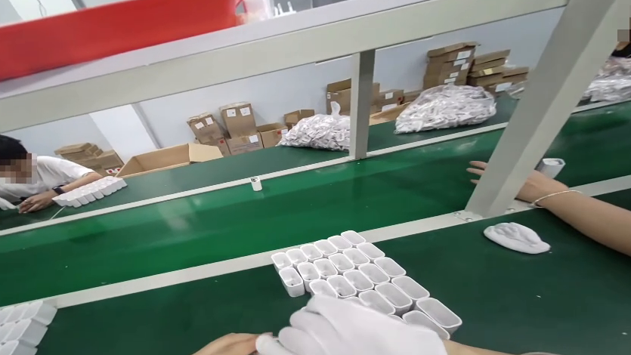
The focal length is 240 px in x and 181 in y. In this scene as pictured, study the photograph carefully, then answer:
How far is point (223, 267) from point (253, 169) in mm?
677

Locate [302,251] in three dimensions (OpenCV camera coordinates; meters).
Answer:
(-0.020, 0.173, 0.424)

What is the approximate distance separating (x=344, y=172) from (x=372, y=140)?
31.2 cm

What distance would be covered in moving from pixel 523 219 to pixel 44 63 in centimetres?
79.7

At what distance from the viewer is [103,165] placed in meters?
3.267

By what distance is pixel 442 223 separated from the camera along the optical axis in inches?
21.85

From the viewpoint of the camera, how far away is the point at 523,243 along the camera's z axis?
48.3cm

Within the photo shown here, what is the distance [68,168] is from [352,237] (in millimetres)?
1366

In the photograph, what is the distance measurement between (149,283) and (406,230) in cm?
51.6

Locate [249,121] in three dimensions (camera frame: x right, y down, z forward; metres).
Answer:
(-0.862, -0.977, 3.221)

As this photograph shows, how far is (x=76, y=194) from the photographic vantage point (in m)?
0.751

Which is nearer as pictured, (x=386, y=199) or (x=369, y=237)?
(x=369, y=237)

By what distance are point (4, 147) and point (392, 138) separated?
60.81 inches

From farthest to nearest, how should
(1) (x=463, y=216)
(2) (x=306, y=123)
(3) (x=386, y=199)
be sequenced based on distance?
1. (2) (x=306, y=123)
2. (3) (x=386, y=199)
3. (1) (x=463, y=216)

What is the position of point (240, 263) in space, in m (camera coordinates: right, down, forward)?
(-0.132, 0.211, 0.411)

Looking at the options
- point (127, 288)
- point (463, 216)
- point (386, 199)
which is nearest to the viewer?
point (127, 288)

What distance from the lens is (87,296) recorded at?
0.325 meters

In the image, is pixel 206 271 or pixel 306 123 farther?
pixel 306 123

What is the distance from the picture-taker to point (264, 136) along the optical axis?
3416mm

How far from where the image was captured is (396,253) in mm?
460

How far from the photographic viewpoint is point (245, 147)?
10.244 feet

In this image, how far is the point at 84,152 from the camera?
3.074 meters
